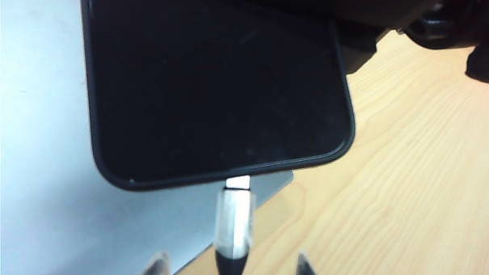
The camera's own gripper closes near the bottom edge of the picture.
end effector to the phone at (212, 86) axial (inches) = 1.5
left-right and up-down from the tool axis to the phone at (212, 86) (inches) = left 0.3, up 1.4
